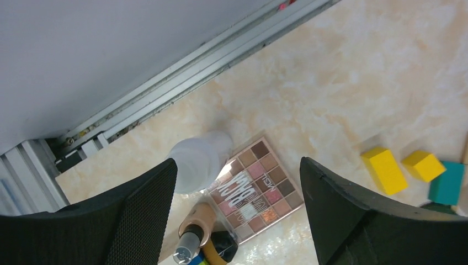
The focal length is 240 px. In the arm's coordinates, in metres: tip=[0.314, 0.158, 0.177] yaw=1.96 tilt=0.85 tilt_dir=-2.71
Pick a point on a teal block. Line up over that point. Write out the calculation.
Teal block: pixel (446, 185)
Going straight down, the gripper lands at: (243, 145)
Gap right in the image ≈ 0.240 m
Gap up in the image ≈ -0.043 m
Image right, in the arm's axes = (cos(yaw), sin(yaw)) = (cos(1.96), sin(1.96)) = (-0.379, 0.925)
Image up, in the arm's axes = (-sin(yaw), cos(yaw)) = (-0.925, -0.379)
Move = gap right × image right + gap up × image up = 0.240 × (-0.379, 0.925) + (-0.043) × (-0.925, -0.379) = (-0.051, 0.238) m
Target = tip + move = (0.314, 0.158) + (-0.051, 0.238) = (0.263, 0.396) m
Distance to move = √((-0.051)² + 0.238²) = 0.243 m
Lined up to begin with (within 0.02 m)? 0.243 ≥ 0.02, so no
